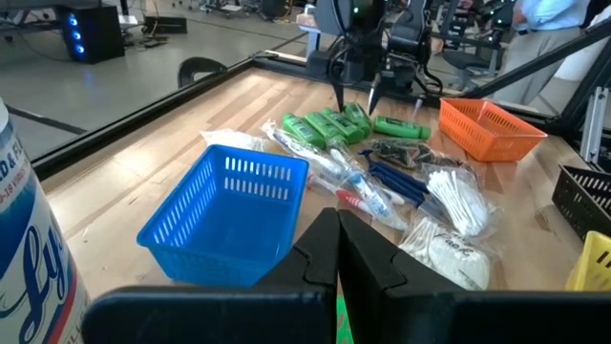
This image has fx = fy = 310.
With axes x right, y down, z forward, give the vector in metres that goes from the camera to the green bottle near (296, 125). (-0.017, -0.076, 0.477)
